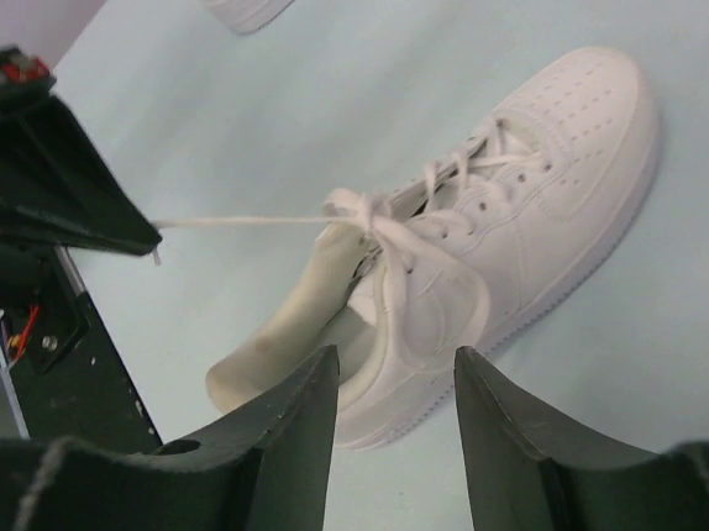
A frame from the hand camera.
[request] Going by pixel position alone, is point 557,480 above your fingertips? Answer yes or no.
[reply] No.
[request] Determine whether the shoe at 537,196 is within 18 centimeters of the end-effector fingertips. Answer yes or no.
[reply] Yes.
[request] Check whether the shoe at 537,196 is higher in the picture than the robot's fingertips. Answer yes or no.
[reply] Yes.
